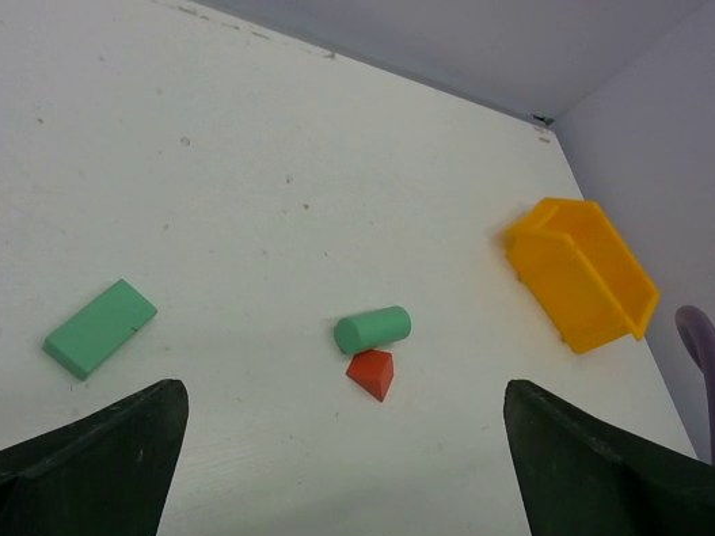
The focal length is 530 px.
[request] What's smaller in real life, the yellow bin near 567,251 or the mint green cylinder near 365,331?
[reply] The mint green cylinder.
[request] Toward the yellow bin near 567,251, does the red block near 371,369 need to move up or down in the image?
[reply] Up.
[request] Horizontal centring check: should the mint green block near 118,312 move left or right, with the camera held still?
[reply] Right.
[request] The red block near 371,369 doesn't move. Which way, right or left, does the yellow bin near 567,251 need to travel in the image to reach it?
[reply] Left.
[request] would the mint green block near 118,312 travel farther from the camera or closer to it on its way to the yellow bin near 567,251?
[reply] Farther.
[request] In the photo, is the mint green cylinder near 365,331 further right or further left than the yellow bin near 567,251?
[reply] Left.
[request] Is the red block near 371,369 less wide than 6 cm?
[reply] Yep.
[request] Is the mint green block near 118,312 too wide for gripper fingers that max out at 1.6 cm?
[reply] Yep.
